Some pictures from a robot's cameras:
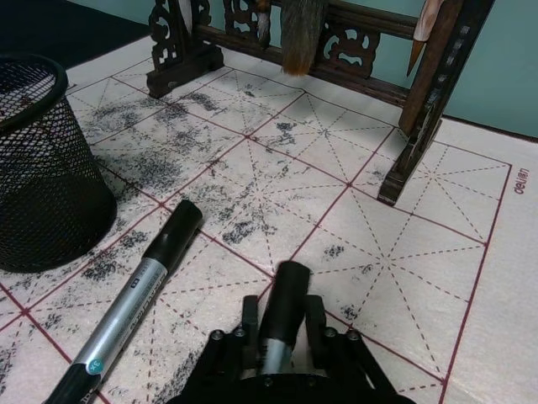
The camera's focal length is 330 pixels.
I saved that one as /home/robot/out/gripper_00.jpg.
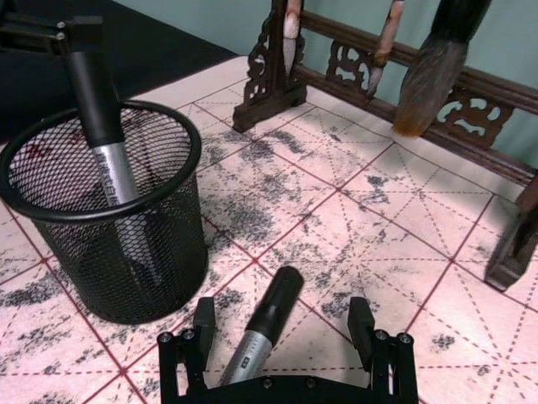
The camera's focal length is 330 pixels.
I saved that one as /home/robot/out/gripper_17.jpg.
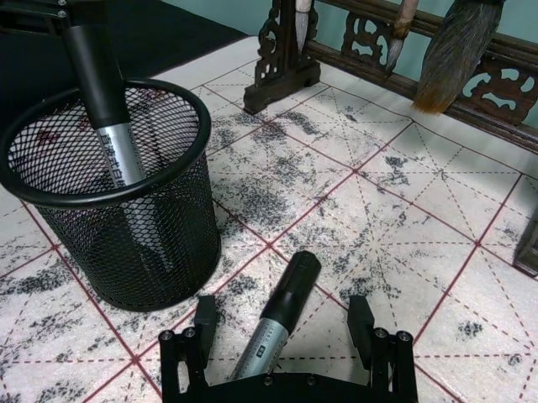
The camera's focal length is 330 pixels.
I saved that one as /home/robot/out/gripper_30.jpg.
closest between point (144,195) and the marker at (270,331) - Point (144,195)
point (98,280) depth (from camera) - 17cm
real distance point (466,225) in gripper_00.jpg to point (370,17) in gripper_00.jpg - 15cm
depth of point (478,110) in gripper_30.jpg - 22cm
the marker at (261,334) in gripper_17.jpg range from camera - 17cm
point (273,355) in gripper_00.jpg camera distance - 16cm
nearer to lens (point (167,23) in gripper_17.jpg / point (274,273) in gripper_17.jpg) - Point (274,273) in gripper_17.jpg
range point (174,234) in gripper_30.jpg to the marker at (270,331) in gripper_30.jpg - 7cm
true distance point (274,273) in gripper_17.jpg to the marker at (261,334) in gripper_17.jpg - 5cm
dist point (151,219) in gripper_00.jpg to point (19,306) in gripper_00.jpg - 9cm
